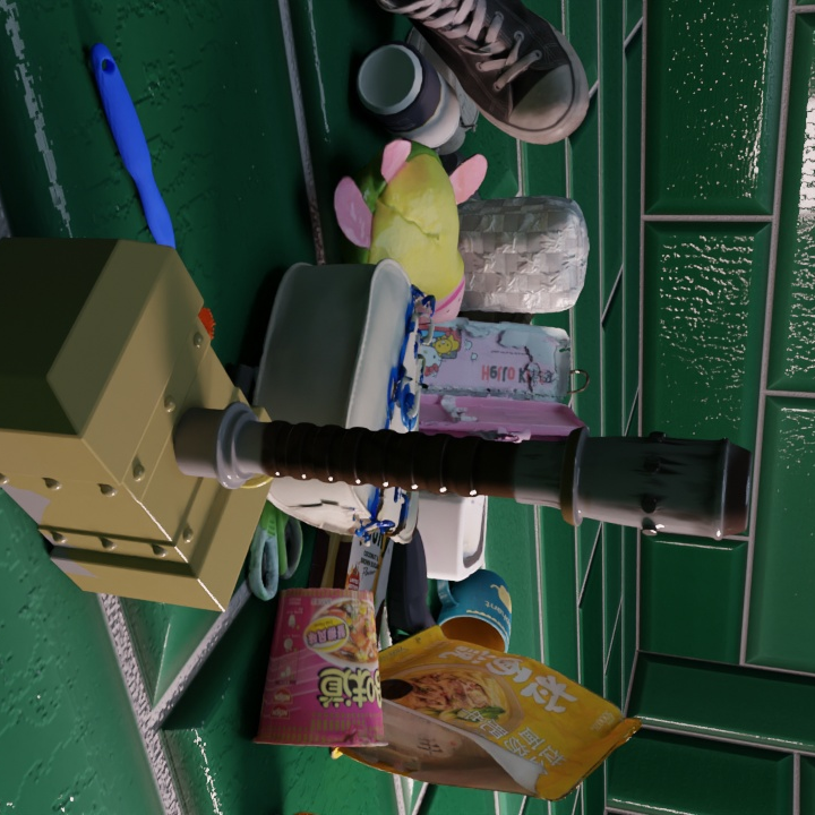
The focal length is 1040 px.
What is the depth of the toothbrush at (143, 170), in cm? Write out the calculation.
Edges: (100, 44), (208, 332)
True size across the line of sight ≈ 16.8 cm
Apparent size = √((208 − 100)² + (332 − 44)²) = 308 px
Distance from the camera = focal length × true size ÷ apparent size = 1040 × 16.8 ÷ 308 = 56.7 cm
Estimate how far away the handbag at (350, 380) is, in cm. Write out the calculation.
Edges: (345, 264), (329, 532)
True size across the line of sight ≈ 19.3 cm
Apparent size = √((345 − 329)² + (532 − 264)²) = 268 px
Distance from the camera = focal length × true size ÷ apparent size = 1040 × 19.3 ÷ 268 = 74.9 cm
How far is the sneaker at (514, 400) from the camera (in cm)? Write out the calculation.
Edges: (522, 325), (522, 501)
True size across the line of sight ≈ 18.4 cm
Apparent size = 501 − 325 = 176 px
Distance from the camera = focal length × true size ÷ apparent size = 1040 × 18.4 ÷ 176 = 108.7 cm
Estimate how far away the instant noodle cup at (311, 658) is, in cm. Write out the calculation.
Edges: (319, 588), (319, 746)
True size across the line of sight ≈ 11.6 cm
Apparent size = 746 − 588 = 158 px
Distance from the camera = focal length × true size ÷ apparent size = 1040 × 11.6 ÷ 158 = 76.4 cm
